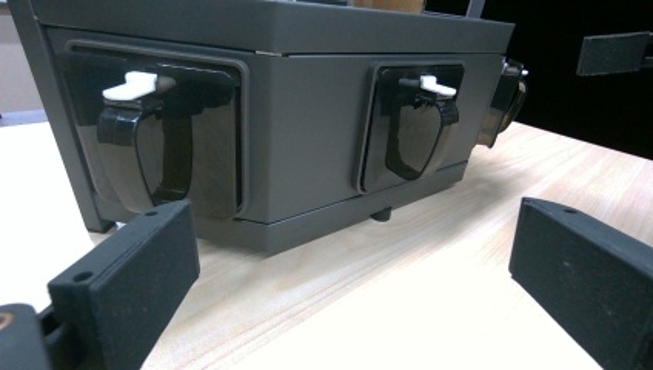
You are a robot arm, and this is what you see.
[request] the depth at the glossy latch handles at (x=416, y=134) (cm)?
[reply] 19.4 cm
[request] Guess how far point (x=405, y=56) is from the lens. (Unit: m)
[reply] 0.179 m
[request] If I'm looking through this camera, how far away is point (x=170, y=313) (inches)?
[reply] 3.1 in
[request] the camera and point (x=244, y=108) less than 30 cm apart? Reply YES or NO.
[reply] YES
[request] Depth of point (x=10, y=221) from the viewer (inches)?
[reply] 8.0 in
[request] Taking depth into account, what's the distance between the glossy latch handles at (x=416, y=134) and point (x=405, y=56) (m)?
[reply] 0.044 m
